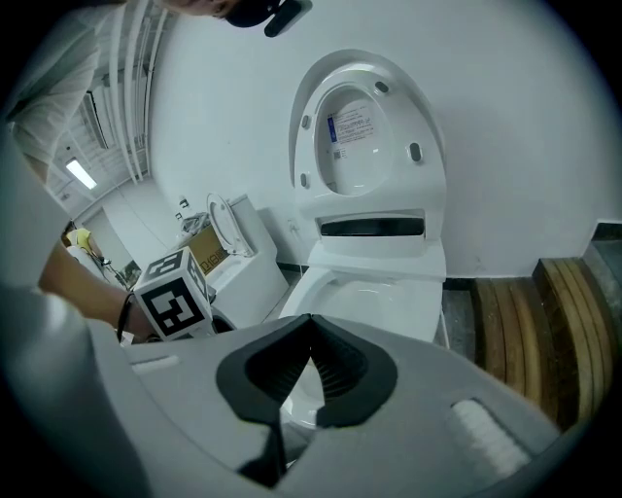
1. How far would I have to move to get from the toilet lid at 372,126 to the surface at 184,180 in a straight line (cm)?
200.2
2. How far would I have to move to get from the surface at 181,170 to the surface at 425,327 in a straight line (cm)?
223.7
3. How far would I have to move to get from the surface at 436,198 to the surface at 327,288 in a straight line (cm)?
40.9
